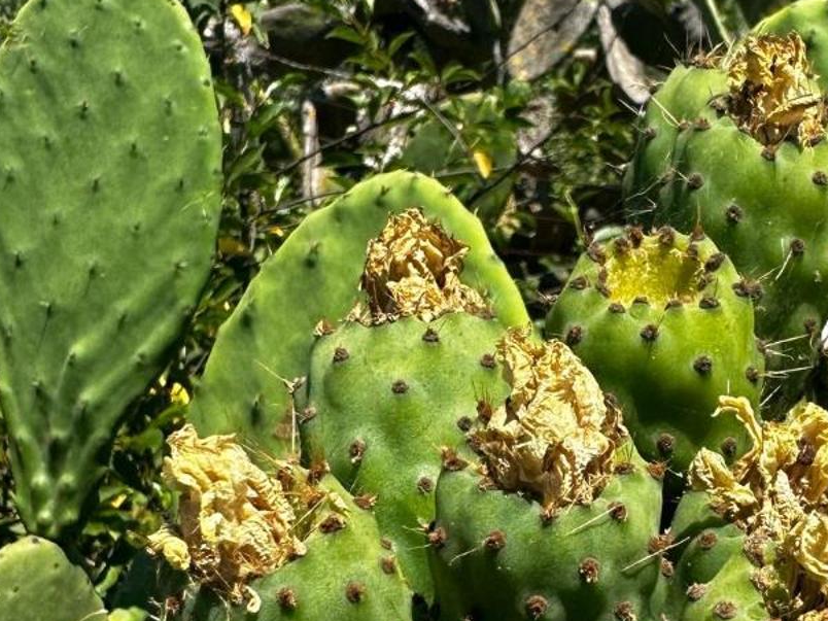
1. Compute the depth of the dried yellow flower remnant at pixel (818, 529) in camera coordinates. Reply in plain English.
The distance between the lens and the dried yellow flower remnant at pixel (818, 529) is 17.3 inches.
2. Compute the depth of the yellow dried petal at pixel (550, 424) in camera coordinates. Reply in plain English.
The distance between the lens and the yellow dried petal at pixel (550, 424) is 17.6 inches.
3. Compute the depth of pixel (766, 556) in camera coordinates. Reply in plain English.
The distance between the lens and pixel (766, 556) is 17.3 inches.
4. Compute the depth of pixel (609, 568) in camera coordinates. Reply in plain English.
The distance between the lens and pixel (609, 568) is 17.6 inches.
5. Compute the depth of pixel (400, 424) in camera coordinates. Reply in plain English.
The distance between the lens and pixel (400, 424) is 19.2 inches.
